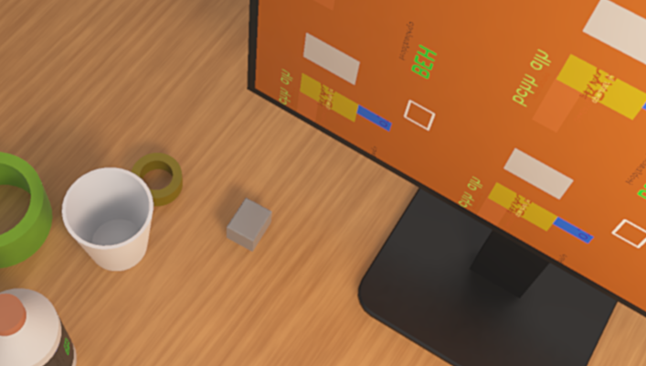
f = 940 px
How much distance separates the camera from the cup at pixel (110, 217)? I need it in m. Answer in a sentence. It's 0.895 metres away.
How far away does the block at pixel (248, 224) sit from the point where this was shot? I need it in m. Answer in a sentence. It's 0.884 metres away.
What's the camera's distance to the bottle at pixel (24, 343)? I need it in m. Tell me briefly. Estimated at 0.728 metres.
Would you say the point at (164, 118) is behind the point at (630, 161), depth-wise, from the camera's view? yes
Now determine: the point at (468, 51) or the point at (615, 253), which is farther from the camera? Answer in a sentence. The point at (615, 253) is deeper.
